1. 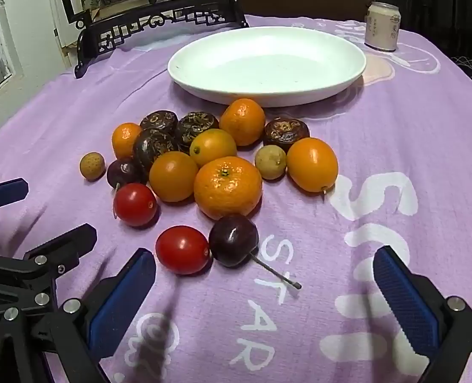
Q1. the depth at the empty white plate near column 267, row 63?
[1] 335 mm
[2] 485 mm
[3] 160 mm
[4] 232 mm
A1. 1

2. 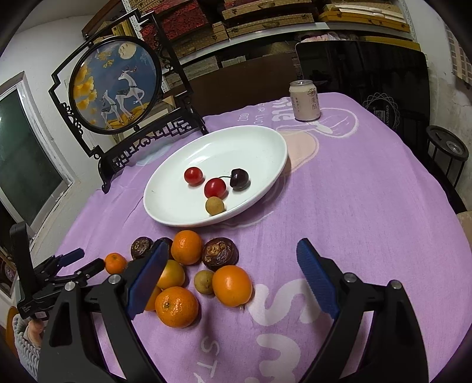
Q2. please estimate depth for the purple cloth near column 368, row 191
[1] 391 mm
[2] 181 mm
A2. 2

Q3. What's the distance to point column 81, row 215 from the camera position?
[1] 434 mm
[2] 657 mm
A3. 1

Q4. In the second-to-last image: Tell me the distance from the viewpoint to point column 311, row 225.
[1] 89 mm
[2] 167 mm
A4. 2

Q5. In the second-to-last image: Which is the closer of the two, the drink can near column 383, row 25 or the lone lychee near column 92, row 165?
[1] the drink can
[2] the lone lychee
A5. 2

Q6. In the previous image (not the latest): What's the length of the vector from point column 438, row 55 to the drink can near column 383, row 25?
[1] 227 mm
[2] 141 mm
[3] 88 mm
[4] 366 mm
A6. 2

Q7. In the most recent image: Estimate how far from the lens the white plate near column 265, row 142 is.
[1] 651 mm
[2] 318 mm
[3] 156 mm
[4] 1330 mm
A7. 2

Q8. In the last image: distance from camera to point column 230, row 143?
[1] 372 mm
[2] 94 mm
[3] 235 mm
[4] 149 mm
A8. 1

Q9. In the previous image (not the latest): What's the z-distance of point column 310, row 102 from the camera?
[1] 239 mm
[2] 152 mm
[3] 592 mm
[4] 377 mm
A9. 1

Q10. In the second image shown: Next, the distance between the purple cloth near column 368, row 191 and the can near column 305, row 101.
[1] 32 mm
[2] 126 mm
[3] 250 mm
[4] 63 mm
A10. 3

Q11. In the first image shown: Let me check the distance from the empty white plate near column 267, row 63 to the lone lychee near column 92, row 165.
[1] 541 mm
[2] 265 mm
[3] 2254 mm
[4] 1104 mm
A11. 2

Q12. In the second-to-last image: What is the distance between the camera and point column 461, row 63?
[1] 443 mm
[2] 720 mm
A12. 2

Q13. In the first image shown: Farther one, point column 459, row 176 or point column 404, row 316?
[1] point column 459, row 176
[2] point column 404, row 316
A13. 1

